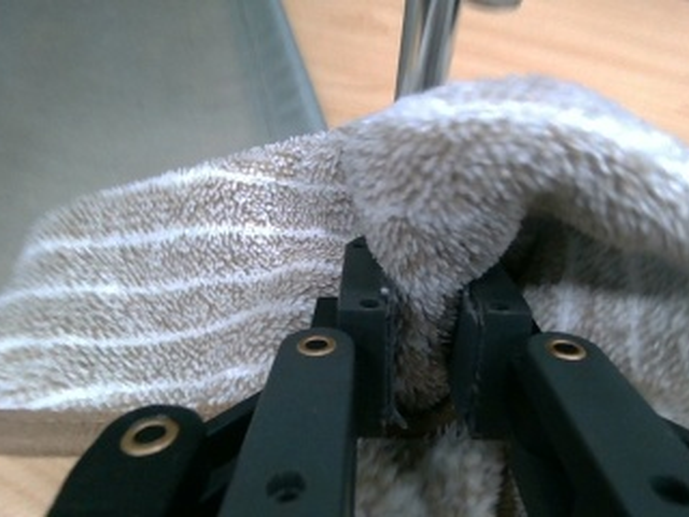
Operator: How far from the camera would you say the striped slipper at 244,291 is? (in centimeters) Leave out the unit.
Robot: 11.3
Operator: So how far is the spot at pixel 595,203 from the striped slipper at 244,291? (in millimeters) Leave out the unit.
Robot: 78
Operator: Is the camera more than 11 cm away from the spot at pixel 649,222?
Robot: no
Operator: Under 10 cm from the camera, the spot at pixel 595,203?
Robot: yes
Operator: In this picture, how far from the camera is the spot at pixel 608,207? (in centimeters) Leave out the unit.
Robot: 7.6
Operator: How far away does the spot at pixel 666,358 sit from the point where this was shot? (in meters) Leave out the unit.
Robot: 0.082
